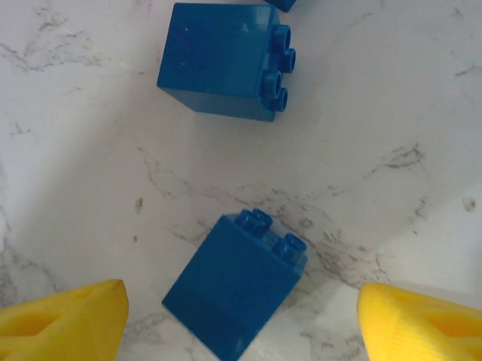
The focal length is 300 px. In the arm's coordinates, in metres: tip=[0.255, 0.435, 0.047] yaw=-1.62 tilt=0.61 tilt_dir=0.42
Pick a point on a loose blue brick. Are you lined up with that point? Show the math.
Loose blue brick: at (237, 289)
Going straight down, the gripper lands at: (242, 297)
Error right in the picture ≈ -0.002 m
Error up in the picture ≈ 0.002 m
Picture right, in the arm's axes = (cos(yaw), sin(yaw)) = (cos(-1.62), sin(-1.62)) = (-0.049, -0.999)
Picture up, in the arm's axes = (-sin(yaw), cos(yaw)) = (0.999, -0.049)
Move = error right · picture right + error up · picture up = -0.002 · (-0.049, -0.999) + 0.002 · (0.999, -0.049) = (0.002, 0.002) m
Goal = tip + move = (0.255, 0.435) + (0.002, 0.002) = (0.257, 0.437) m
Distance to move = √(0.002² + 0.002²) = 0.003 m
Lined up (within 0.02 m)? 0.003 < 0.02, so yes
